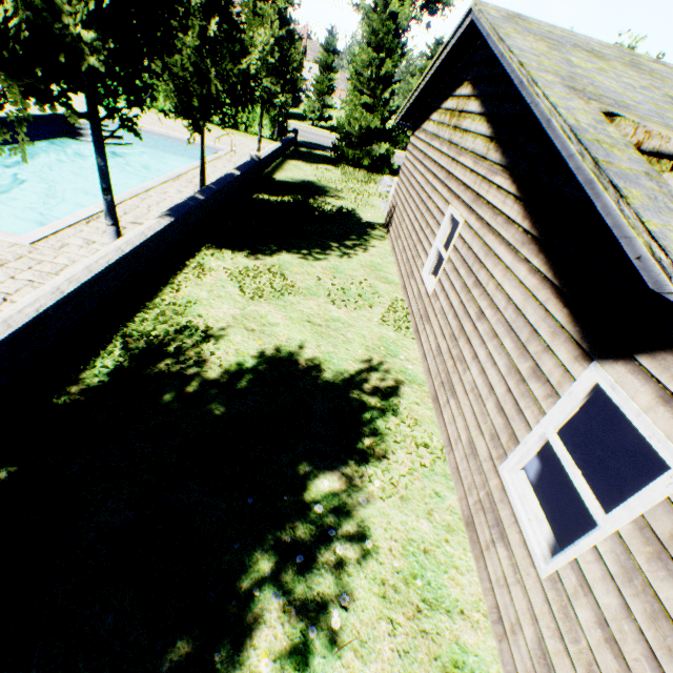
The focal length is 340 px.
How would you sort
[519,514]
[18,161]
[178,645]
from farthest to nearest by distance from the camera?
[18,161]
[519,514]
[178,645]

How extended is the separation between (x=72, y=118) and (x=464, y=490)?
312 inches

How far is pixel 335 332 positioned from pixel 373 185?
1587cm

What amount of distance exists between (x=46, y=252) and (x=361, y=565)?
7.97 meters

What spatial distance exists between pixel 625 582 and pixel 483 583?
1.72 meters

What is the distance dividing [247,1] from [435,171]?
14.6 metres

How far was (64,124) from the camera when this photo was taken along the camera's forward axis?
16.6m

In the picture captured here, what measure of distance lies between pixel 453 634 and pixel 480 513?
3.85 ft

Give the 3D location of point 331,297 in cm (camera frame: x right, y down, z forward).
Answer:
(-11, -94, 798)

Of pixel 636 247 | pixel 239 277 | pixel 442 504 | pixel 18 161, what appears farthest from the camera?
pixel 18 161

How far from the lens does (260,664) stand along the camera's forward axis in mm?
2770

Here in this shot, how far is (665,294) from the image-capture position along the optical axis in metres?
1.86

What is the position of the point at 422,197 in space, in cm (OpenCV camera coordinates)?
(232, -377, 909)

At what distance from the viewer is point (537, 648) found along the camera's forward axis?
2.78 meters

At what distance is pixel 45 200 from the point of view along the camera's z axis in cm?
1312

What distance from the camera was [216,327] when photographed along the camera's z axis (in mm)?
6094

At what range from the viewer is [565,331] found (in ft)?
10.5

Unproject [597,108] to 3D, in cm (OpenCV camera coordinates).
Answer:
(255, -223, 329)

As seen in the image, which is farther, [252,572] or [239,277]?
[239,277]

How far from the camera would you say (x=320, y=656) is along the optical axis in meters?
2.89

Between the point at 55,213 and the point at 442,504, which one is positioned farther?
the point at 55,213

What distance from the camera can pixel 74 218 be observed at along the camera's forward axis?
805 centimetres
